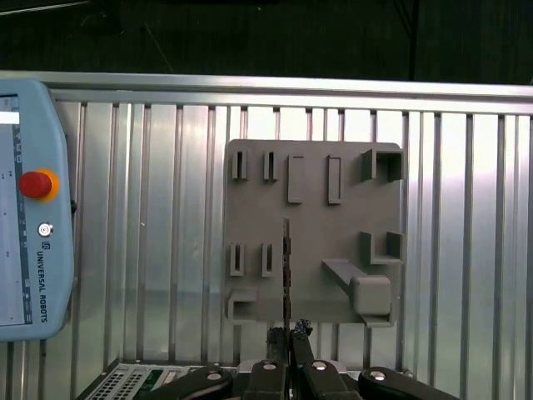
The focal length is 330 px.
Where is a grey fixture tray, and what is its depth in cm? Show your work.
Location: (336, 189)
Edge pixels: (312, 320), (315, 141)
Size in pixels = sqrt((315 - 312)**2 + (320 - 141)**2) = 179 px
Physical size ~ 21.4 cm
Distance from the camera = focal length * physical size / size in pixels = 330 * 21.4 / 179 = 39.5 cm
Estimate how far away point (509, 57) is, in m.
1.235
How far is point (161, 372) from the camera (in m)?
0.367
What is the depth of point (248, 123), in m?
0.403
